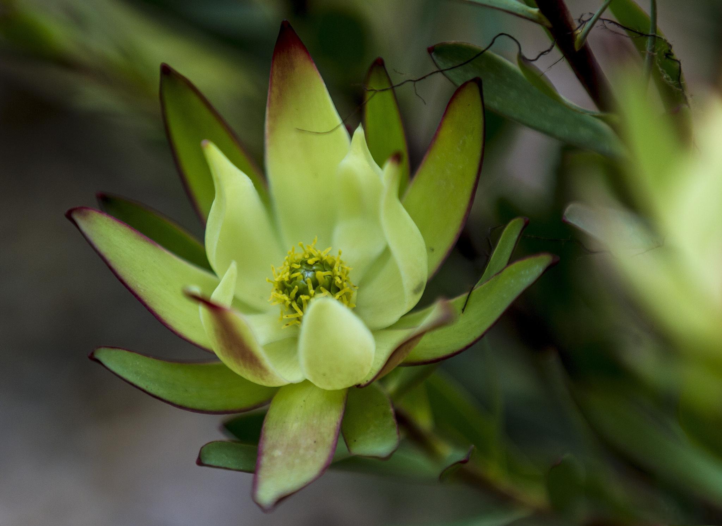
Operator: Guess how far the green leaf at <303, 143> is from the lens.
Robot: Approximately 18.7 centimeters.
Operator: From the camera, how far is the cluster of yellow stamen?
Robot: Approximately 19.8 centimeters.
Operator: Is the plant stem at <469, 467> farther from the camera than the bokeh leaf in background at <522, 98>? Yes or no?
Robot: Yes.
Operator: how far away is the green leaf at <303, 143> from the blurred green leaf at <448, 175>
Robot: Approximately 3.1 centimeters.
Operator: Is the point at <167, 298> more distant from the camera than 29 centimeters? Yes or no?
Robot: No.
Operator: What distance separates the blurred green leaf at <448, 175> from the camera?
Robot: Approximately 17.4 centimeters.
